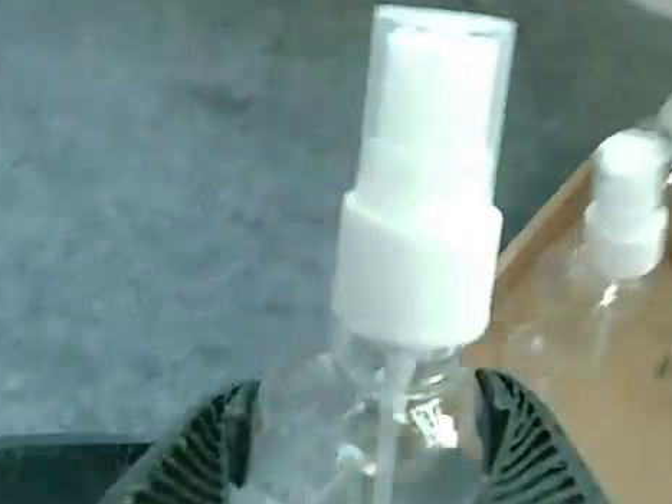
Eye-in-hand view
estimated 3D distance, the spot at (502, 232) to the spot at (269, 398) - 24 cm
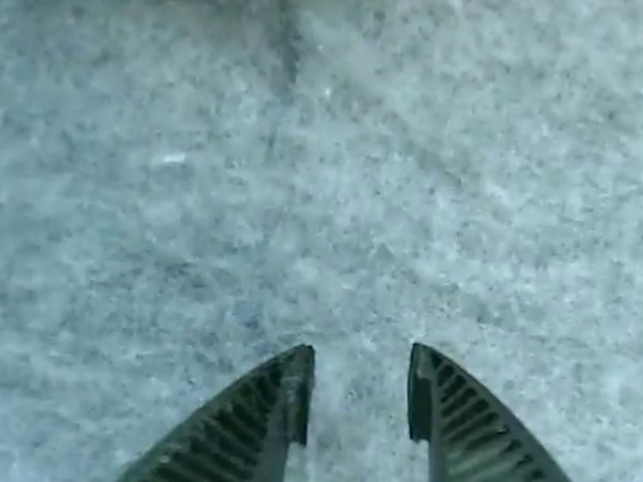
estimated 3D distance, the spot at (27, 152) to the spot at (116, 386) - 5 cm
